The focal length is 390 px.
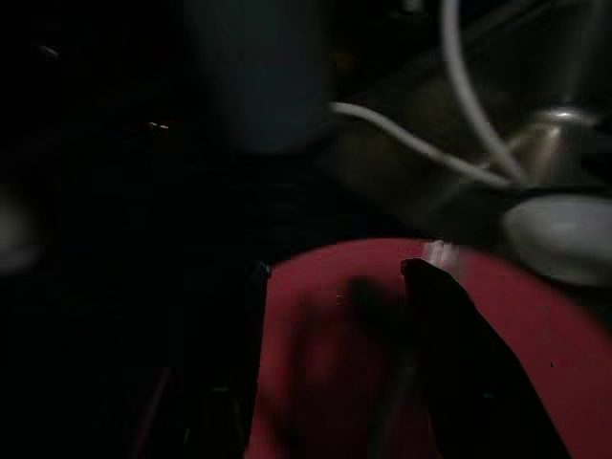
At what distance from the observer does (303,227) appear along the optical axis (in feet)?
0.936

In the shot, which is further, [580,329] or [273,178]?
[273,178]

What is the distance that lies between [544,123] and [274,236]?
20.53 inches

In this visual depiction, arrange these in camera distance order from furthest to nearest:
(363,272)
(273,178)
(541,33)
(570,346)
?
(541,33) → (273,178) → (363,272) → (570,346)

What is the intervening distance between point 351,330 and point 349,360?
0.016 meters

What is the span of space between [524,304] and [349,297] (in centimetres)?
8.5

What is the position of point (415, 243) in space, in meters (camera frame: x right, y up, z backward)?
(0.060, -0.009, -0.221)

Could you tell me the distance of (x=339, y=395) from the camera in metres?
0.179

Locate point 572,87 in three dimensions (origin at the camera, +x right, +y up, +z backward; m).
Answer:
(0.375, 0.200, -0.554)

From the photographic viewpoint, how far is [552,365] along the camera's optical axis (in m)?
0.160

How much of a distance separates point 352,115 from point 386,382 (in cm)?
27.5

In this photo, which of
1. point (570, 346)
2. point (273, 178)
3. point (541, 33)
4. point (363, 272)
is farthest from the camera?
point (541, 33)

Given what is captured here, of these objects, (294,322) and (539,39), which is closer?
(294,322)

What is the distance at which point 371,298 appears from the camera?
20.9 cm

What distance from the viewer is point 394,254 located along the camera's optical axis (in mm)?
220

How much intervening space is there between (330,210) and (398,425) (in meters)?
0.165

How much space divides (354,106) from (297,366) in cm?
27.0

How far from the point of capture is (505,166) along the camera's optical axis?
33.2 cm

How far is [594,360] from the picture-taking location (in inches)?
6.02

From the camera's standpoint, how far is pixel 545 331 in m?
0.168

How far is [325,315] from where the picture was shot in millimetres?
209

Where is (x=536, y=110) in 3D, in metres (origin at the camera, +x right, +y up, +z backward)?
(0.338, 0.175, -0.578)
